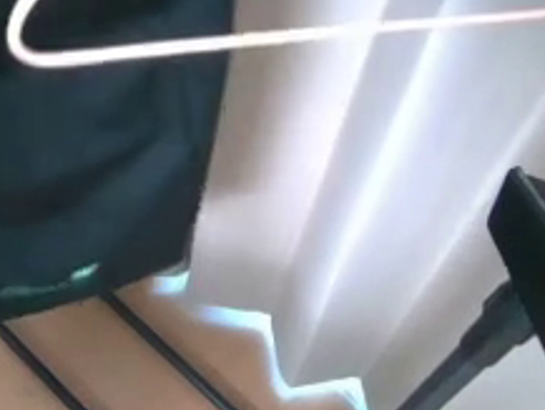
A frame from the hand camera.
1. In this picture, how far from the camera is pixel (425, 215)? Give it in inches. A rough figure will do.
Roughly 34 in from the viewpoint.
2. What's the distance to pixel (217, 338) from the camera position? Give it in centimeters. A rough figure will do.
131 cm from the camera.
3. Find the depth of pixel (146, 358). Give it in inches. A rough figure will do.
Its depth is about 50 in.
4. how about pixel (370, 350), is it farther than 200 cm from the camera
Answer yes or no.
no
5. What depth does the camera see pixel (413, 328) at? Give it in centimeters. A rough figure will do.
I'd say 105 cm.
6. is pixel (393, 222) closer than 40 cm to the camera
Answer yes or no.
no
